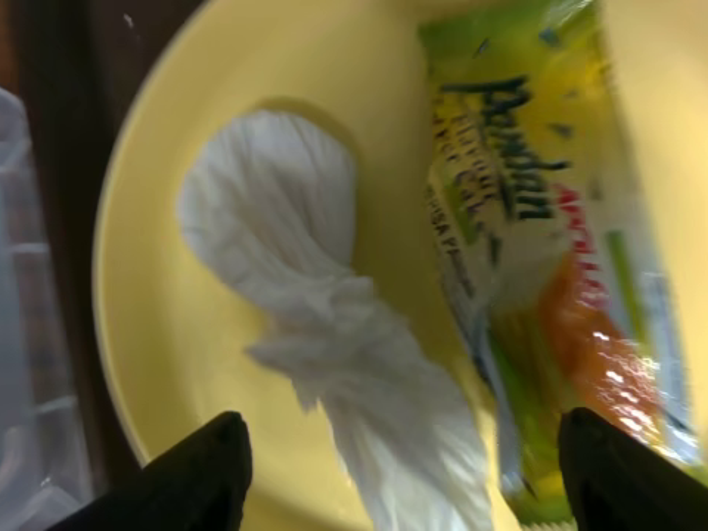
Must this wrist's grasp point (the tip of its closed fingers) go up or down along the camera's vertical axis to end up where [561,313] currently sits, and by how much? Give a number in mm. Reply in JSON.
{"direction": "up", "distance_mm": 23}

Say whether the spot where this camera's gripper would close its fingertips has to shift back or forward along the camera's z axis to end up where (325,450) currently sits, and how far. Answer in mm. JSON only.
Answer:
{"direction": "forward", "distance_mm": 35}

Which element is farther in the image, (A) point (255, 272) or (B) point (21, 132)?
(B) point (21, 132)

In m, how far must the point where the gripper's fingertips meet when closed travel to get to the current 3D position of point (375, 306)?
0.03

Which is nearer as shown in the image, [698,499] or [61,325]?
[698,499]

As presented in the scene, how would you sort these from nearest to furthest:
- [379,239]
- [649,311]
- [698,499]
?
[698,499]
[649,311]
[379,239]

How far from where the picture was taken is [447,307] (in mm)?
124

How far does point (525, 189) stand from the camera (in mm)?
110

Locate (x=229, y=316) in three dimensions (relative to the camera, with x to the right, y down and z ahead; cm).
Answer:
(-3.3, 1.4, 13.2)

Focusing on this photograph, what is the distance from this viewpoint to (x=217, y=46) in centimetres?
12.5

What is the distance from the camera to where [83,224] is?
13.3cm

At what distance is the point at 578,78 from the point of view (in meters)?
0.11

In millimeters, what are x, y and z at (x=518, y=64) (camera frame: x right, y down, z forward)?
(41, -50, 115)

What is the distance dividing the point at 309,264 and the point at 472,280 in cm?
3.9

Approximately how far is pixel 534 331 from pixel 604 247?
0.03 m

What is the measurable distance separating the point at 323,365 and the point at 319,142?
0.182 feet

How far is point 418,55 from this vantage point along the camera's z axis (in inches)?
4.95

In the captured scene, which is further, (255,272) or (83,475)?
(83,475)

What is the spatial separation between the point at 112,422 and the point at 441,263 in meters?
0.10

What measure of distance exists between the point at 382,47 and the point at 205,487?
0.11 metres

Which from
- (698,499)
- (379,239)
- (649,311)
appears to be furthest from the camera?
(379,239)

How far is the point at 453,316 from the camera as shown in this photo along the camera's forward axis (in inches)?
4.88

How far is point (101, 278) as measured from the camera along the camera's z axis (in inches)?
4.67

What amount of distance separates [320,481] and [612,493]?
3.29 inches

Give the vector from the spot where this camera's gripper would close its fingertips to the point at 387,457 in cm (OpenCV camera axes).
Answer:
(-0.1, 1.0, 1.5)

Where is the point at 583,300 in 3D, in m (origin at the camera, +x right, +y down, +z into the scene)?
(0.053, 0.008, 0.106)

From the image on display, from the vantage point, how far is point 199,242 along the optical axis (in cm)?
11.5
